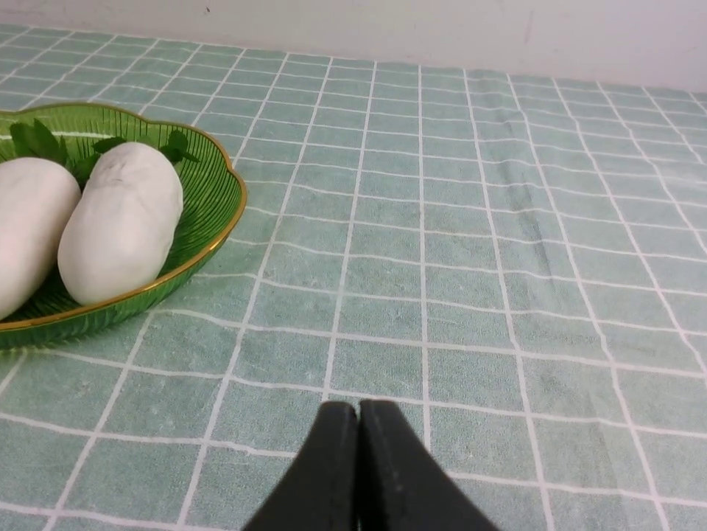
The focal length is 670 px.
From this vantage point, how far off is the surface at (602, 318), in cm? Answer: 39.1cm
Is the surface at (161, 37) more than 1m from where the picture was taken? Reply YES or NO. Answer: NO
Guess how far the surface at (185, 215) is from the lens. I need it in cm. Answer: 42.4cm
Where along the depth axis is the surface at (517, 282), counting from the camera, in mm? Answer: 414mm
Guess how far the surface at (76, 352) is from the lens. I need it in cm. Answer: 32.9cm
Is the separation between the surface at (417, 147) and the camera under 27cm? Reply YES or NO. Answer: NO
